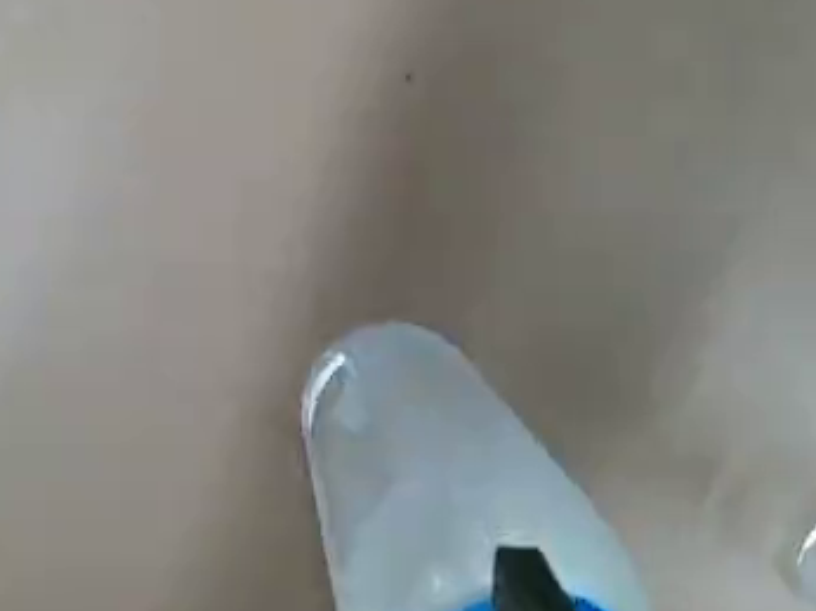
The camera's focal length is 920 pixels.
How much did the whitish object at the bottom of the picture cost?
Can't tell from the photo
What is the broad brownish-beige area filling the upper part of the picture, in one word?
Surface
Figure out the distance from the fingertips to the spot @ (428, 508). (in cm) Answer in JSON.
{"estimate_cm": 9.6}
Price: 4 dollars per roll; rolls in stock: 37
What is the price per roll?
4 dollars
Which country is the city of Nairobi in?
Nairobi is in Kenya.
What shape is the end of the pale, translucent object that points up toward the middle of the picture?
Its end is rounded, like a smooth dome.
